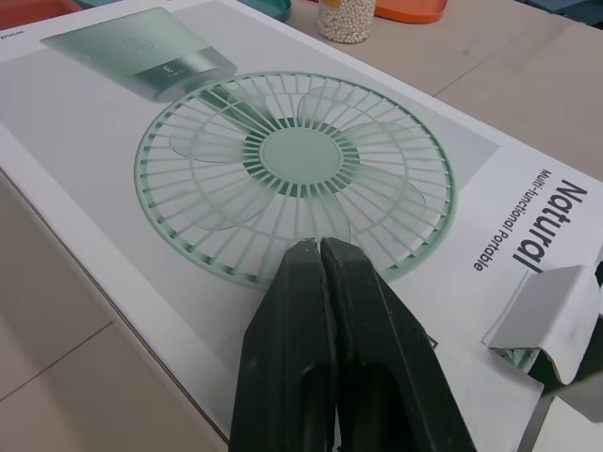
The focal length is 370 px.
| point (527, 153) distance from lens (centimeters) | 14.6 |
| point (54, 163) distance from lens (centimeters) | 12.0 |
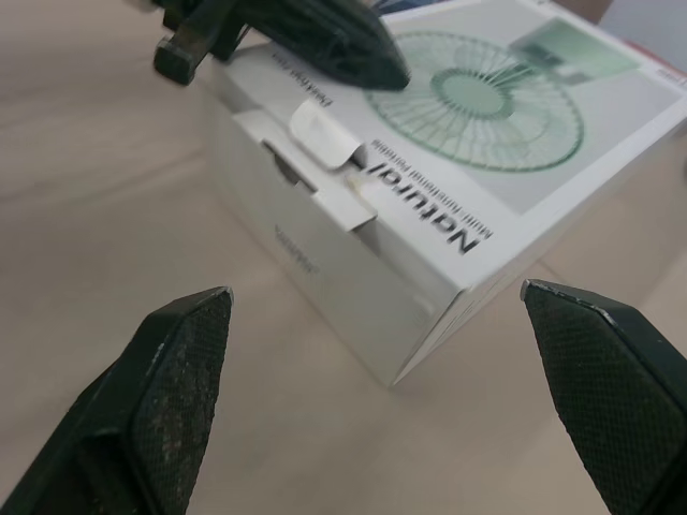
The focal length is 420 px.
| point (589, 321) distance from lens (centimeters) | 7.5 |
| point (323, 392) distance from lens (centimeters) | 19.3 |
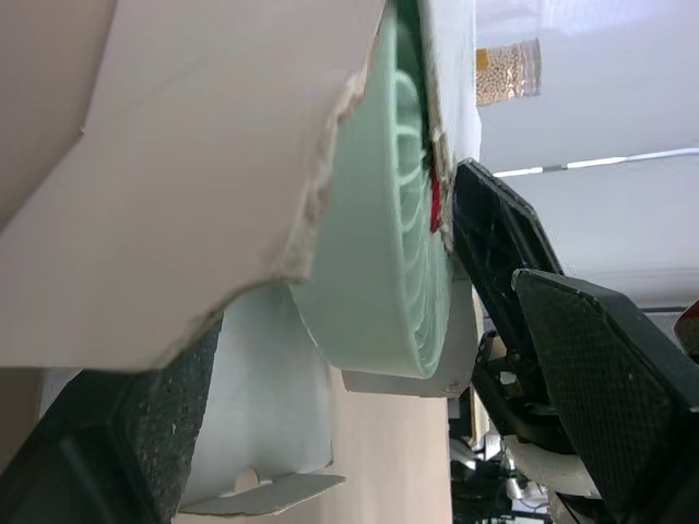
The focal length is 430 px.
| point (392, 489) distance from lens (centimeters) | 33.8 |
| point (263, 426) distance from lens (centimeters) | 17.3 |
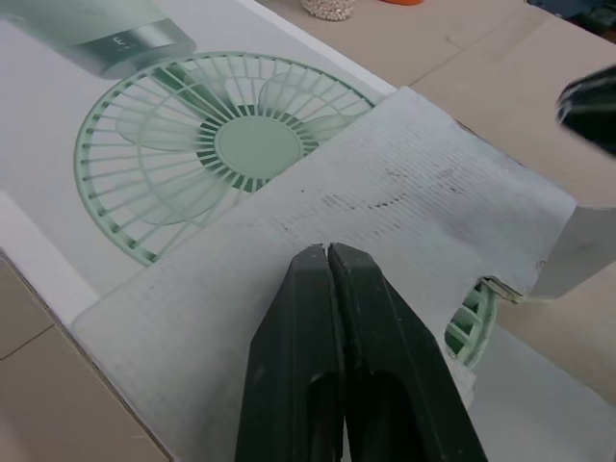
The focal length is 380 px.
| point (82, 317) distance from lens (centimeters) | 8.9 |
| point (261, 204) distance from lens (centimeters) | 11.7 |
